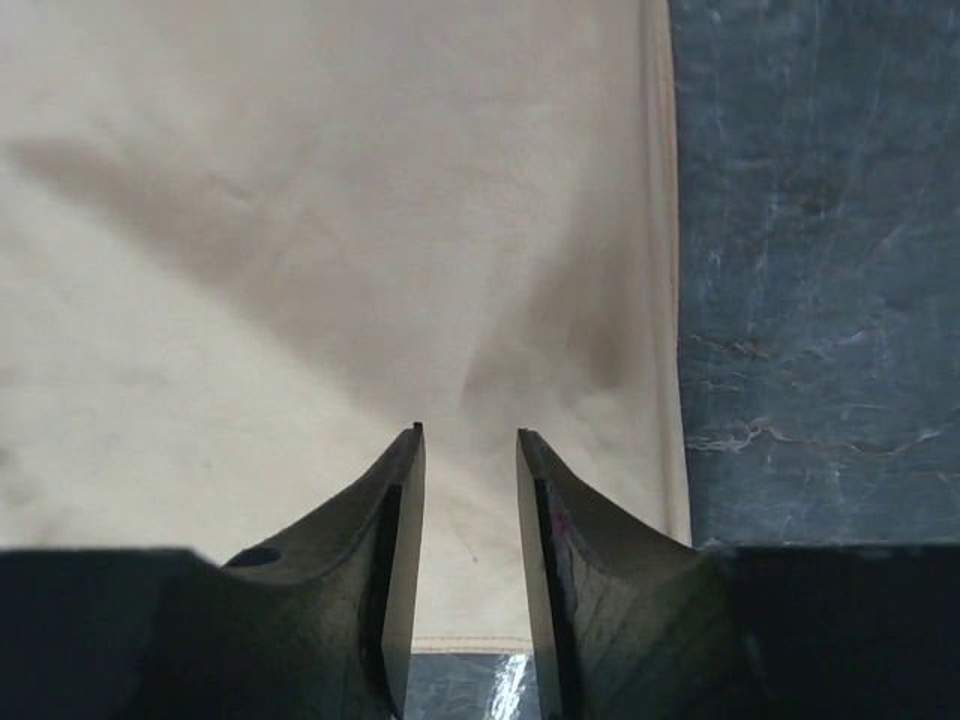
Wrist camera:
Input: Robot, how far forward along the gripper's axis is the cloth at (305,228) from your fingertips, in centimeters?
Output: 5.7 cm ahead.
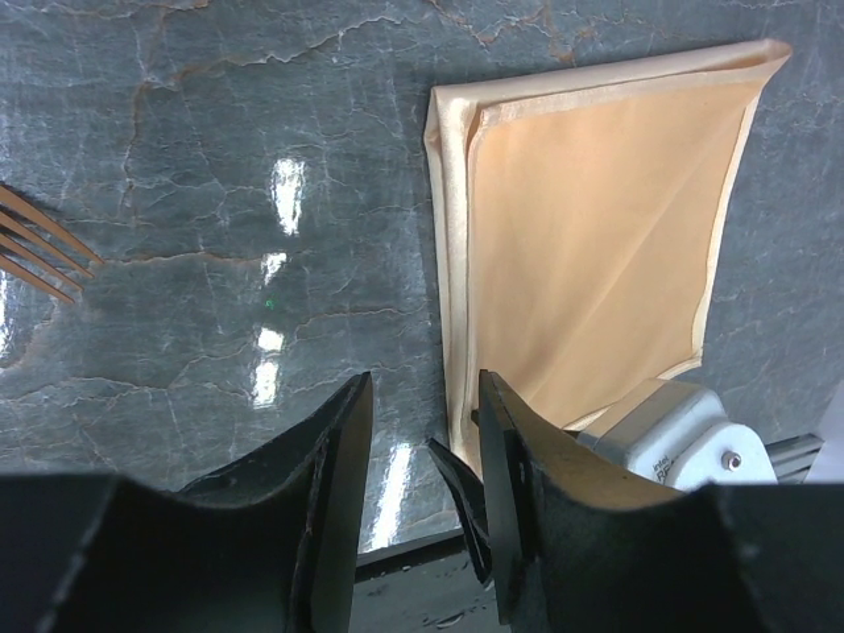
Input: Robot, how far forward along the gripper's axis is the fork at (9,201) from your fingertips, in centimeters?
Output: 5.3 cm ahead.
